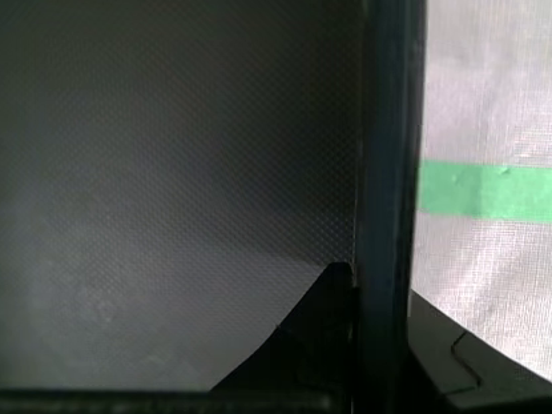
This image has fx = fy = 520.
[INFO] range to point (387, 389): 7 centimeters
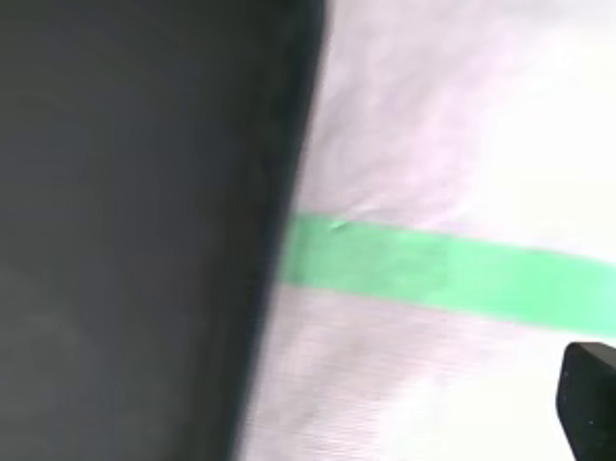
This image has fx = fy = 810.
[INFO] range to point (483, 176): 21 centimeters
